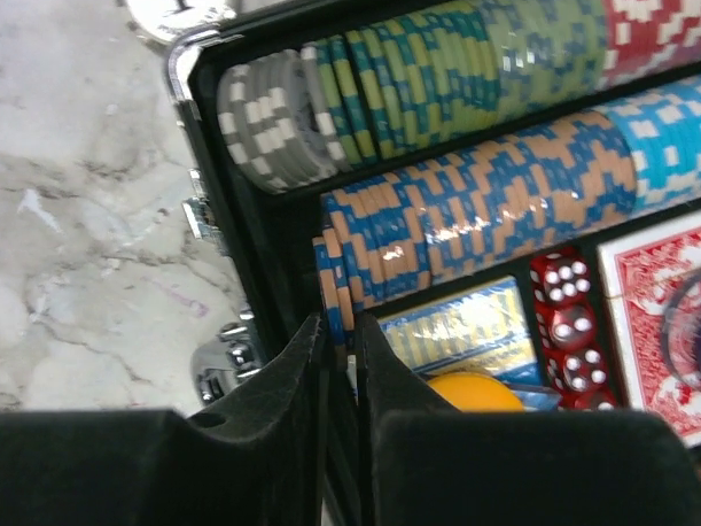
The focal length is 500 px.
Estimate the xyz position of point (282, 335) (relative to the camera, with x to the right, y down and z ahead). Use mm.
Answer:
(-21, 23, 156)

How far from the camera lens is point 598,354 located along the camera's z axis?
17.7 cm

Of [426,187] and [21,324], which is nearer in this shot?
[426,187]

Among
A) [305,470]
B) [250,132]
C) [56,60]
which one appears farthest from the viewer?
[56,60]

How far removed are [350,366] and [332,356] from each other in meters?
0.019

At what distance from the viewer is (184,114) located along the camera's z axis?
0.144m

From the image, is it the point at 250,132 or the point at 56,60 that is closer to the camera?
the point at 250,132

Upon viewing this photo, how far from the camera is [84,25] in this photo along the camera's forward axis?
6.72 inches

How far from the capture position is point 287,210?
15.6 centimetres

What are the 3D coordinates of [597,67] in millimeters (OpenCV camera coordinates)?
(73, -57, 143)

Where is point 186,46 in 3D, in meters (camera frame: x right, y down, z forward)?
(-0.047, -0.062, 0.143)

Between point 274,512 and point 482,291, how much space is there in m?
0.118

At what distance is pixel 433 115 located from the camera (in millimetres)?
141

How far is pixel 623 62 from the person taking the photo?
14.5cm

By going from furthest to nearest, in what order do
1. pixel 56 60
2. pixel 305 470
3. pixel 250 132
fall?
pixel 56 60 → pixel 250 132 → pixel 305 470

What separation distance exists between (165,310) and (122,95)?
79 mm

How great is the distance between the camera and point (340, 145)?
0.142 meters

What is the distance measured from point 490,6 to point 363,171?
5.9 centimetres

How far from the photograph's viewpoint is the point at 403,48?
136 mm

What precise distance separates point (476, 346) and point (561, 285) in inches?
1.42

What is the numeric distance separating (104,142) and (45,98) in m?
0.024

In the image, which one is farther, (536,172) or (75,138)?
(75,138)

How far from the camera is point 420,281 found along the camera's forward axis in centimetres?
15.2
